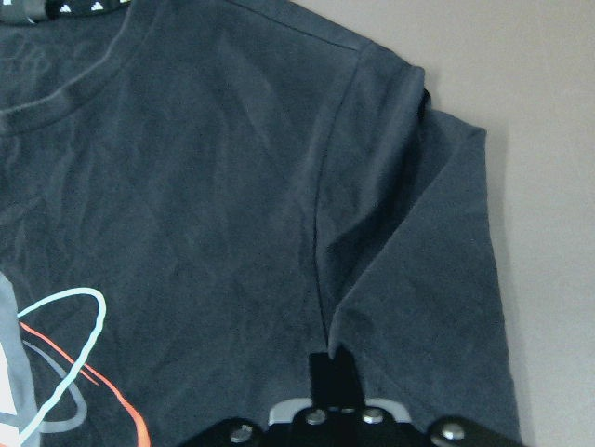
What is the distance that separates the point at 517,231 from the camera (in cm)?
21.6

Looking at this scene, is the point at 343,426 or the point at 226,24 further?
the point at 226,24

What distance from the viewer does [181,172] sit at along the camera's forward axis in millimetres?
247

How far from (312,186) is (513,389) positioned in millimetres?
134

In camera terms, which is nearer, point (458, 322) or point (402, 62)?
point (458, 322)

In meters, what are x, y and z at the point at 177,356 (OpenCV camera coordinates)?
(-0.065, 0.071, 0.229)

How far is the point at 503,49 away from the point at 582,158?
73mm

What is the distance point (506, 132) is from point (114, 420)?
0.256 m

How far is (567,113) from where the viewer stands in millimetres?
225

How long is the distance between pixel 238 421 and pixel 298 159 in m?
0.156

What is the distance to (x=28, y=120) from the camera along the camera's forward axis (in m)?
0.260

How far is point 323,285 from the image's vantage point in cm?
21.3

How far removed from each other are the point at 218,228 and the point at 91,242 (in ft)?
0.250

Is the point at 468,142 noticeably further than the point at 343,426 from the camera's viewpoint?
Yes

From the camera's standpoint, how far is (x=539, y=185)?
0.219 m

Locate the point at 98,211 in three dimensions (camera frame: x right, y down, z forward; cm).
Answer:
(-11.7, -0.6, 25.0)

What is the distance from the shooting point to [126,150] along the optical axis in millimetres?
254

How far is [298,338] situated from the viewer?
0.691 ft

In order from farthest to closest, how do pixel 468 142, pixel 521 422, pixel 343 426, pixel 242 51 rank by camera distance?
pixel 242 51, pixel 468 142, pixel 521 422, pixel 343 426

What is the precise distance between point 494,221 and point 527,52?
0.321ft

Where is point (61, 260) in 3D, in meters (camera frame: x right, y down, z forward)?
(-0.137, 0.022, 0.248)

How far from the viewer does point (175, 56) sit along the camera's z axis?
0.260 meters

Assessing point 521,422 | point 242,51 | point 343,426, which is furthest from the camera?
point 242,51
